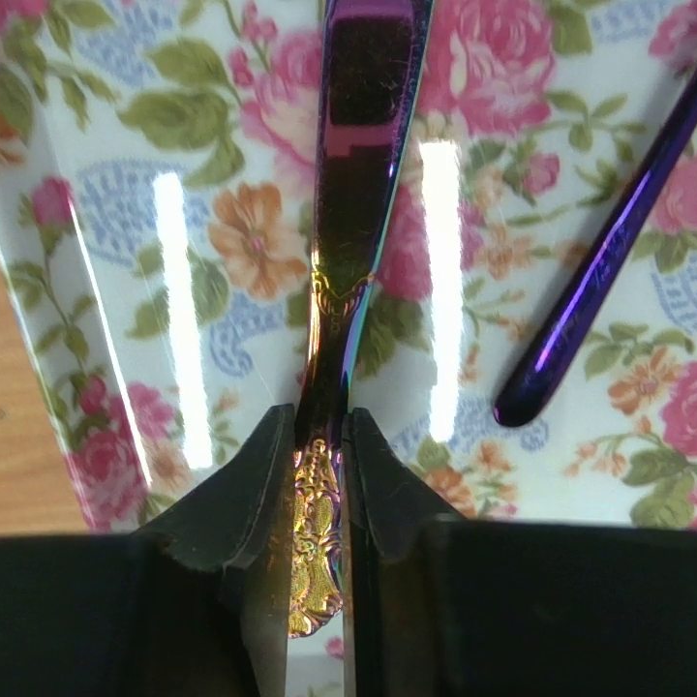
left or right of the gripper, the slimmer purple utensil?
Answer:
Right.
